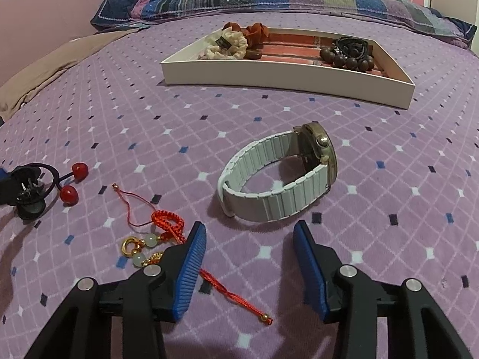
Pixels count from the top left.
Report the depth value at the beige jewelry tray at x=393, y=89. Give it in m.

0.215 m

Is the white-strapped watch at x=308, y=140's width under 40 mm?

No

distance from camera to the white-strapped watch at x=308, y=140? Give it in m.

0.137 m

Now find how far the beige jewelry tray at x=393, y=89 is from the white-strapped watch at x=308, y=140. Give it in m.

0.170 m

